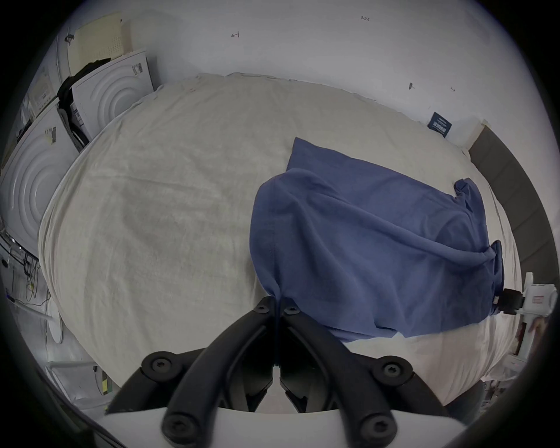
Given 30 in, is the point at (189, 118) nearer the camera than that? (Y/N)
Y
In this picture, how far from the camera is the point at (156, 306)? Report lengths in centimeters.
Roughly 13.4 cm.
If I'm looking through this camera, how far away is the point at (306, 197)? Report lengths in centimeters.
Maybe 19.8 cm.
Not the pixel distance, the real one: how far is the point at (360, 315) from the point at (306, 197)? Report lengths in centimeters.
That's roughly 14.4 cm.
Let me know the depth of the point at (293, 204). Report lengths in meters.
Close to 0.180 m.
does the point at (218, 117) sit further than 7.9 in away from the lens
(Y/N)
Y
